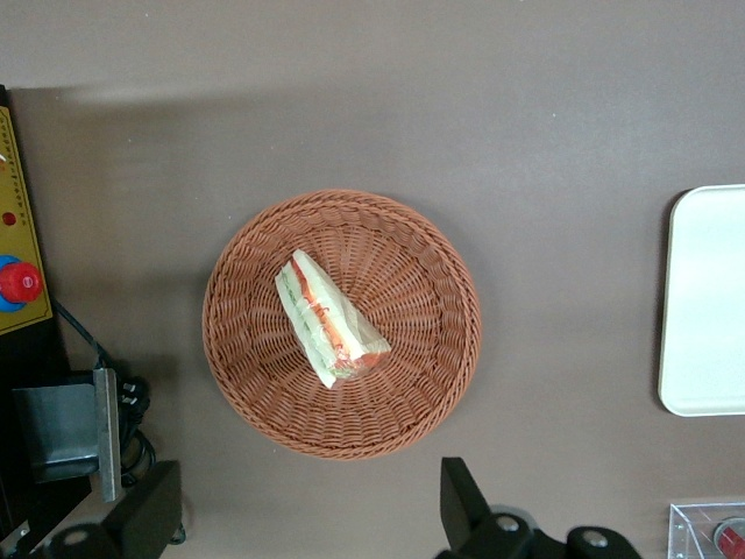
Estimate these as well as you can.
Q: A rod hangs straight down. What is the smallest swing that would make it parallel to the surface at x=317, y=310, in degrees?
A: ~51°
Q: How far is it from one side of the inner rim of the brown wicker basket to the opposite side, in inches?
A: ~10.7 inches
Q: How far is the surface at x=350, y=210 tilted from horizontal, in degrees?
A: ~61°
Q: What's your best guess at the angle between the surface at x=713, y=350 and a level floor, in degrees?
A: ~1°
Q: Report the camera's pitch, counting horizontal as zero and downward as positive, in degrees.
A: ~80°
